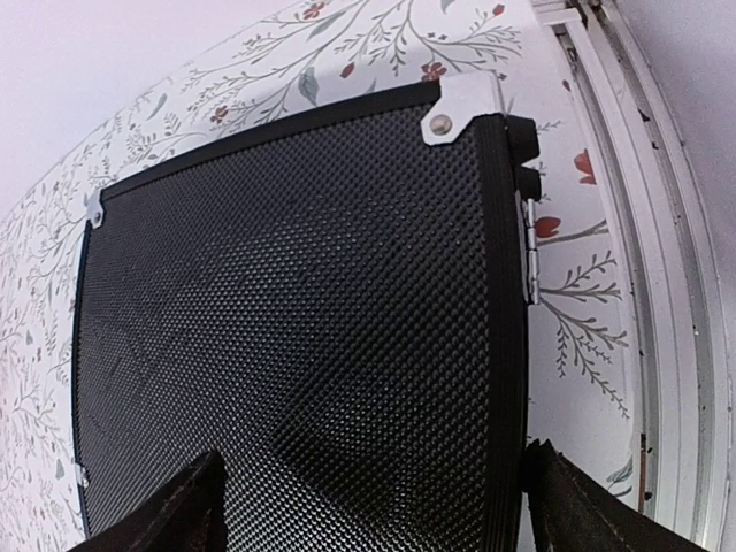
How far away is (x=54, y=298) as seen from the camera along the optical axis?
0.998 feet

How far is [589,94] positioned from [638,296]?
94 millimetres

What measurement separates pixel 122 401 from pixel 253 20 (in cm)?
25.8

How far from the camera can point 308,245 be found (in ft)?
0.340

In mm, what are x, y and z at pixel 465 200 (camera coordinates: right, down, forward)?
(22, -17, 89)

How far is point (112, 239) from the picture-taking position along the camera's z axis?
0.490 feet

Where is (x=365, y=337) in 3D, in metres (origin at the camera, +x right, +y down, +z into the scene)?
(-0.001, 0.015, 0.093)

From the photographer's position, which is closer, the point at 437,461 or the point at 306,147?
the point at 437,461

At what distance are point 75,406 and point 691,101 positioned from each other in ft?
1.084

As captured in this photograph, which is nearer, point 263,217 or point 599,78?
point 263,217

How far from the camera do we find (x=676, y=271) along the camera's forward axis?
12.9 centimetres

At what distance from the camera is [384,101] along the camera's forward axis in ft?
0.334

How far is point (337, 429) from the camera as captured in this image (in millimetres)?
91

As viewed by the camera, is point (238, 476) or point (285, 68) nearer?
point (238, 476)

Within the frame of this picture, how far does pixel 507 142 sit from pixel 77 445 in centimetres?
22.1

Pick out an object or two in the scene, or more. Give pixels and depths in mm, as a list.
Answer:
- lid [368,523]: 64 mm

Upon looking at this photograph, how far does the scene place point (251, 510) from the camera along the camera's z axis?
0.311 feet

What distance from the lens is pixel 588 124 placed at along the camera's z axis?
0.463 ft
